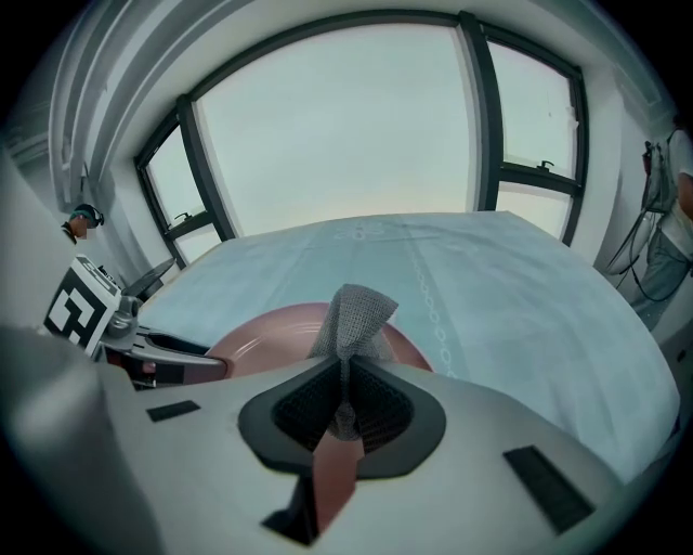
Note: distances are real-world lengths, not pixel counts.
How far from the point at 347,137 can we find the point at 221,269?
0.805m

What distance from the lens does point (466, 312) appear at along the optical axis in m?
0.180

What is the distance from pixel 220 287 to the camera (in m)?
0.343

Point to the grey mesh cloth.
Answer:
(352, 313)

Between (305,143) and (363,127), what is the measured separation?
305mm

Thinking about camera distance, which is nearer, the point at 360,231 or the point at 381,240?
the point at 381,240

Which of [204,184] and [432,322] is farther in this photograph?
[204,184]

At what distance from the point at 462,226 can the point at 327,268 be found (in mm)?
389

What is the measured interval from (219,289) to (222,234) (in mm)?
977

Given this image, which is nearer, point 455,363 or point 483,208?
point 455,363

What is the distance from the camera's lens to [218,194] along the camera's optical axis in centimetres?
92.3

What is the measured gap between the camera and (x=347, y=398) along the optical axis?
0.320 feet

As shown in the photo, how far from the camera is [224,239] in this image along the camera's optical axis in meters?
1.043

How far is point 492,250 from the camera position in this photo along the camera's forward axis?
0.272 meters

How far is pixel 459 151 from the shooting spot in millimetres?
591

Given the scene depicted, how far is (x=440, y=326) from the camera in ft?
0.574

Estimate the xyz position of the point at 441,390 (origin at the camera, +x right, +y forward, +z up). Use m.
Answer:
(0.040, 0.054, -0.048)

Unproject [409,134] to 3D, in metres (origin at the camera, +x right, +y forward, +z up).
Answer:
(0.307, 0.606, 0.674)
